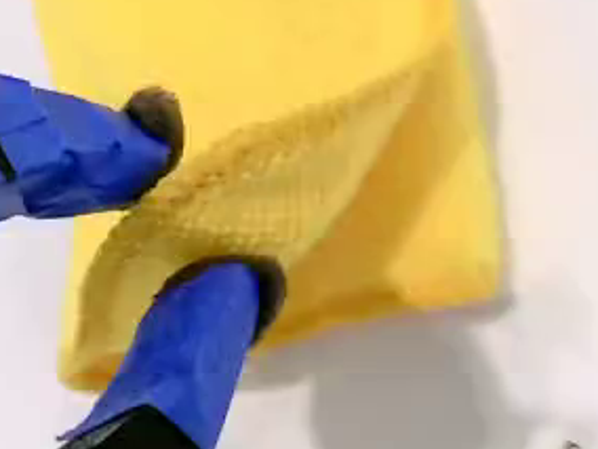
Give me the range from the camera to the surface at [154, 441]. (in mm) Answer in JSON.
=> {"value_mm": 100}
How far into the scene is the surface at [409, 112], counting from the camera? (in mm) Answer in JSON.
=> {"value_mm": 172}
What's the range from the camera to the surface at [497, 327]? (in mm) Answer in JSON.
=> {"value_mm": 181}
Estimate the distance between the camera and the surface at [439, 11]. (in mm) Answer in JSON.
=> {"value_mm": 175}
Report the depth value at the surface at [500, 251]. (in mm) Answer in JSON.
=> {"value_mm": 176}
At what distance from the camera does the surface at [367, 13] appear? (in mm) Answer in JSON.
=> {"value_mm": 180}
